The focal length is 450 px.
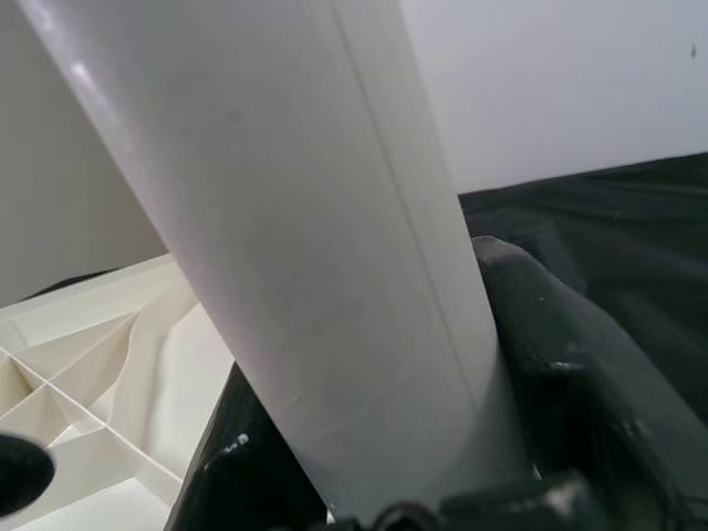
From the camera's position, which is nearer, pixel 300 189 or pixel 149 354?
pixel 300 189

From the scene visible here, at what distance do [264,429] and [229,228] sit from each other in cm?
2.8

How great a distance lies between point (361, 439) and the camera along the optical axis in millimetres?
58

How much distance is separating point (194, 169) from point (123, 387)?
34.8 centimetres

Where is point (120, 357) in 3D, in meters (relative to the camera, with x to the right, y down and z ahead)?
(-0.214, 0.090, 0.404)

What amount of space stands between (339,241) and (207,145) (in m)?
0.022

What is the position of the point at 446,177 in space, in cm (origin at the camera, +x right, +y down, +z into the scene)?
(1.4, -1.2, 6.9)

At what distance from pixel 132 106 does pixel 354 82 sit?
30 mm

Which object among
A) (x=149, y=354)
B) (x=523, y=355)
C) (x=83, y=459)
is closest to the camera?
(x=523, y=355)

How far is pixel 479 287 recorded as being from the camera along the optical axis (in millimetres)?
61

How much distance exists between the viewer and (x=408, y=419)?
57 millimetres

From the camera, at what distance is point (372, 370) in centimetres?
5.5

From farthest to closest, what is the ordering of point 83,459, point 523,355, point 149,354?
point 149,354, point 83,459, point 523,355

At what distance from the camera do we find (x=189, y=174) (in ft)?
0.204

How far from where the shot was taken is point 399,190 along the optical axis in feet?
0.218

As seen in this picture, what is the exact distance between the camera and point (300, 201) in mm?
63

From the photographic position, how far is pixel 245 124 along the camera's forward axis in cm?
5.9

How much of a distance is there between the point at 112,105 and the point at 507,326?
61 millimetres

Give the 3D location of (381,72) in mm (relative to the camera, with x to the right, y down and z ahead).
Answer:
(4, -27, 66)

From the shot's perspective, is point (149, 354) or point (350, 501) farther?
point (149, 354)

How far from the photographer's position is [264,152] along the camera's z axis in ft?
0.199

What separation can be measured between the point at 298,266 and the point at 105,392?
40.2cm
